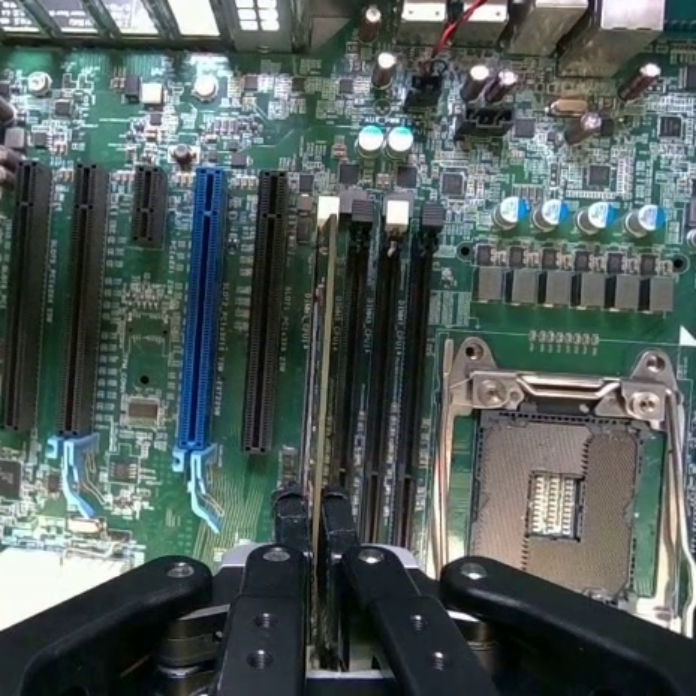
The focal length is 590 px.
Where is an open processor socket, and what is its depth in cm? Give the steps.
Position in the image: (556, 485)
Endpoints: (432, 475), (685, 492)
Size in the image = sqrt((685 - 432)**2 + (492 - 475)**2) = 254 px
Actual size ~ 7.6 cm
Distance from the camera = focal length * actual size / size in the image = 590 * 7.6 / 254 = 17.7 cm
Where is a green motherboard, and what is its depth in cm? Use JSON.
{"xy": [144, 352], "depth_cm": 20.0}
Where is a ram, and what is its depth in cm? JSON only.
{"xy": [316, 365], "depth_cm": 19.0}
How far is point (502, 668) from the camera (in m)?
0.10
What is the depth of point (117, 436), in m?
0.20
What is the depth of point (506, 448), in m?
0.19
